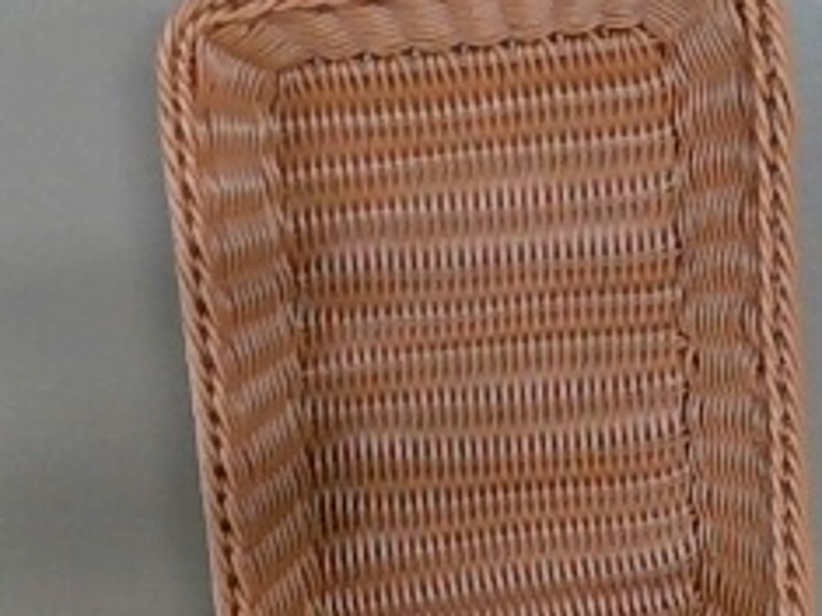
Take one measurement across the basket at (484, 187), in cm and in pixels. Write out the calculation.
True span: about 24.2 cm
Opposite edges: (192, 393), (795, 343)
Apparent span = sqrt((795 - 192)^2 + (393 - 343)^2) = 605 px
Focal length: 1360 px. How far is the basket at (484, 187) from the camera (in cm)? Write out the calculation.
Distance = focal length * true span / apparent span = 1360 * 24.2 / 605 = 54.4 cm
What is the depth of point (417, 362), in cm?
60.1
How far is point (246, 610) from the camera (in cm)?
56.3
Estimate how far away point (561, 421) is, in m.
0.605
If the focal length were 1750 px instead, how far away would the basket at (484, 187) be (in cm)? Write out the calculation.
Distance = focal length * true span / apparent span = 1750 * 24.2 / 605 = 70.0 cm
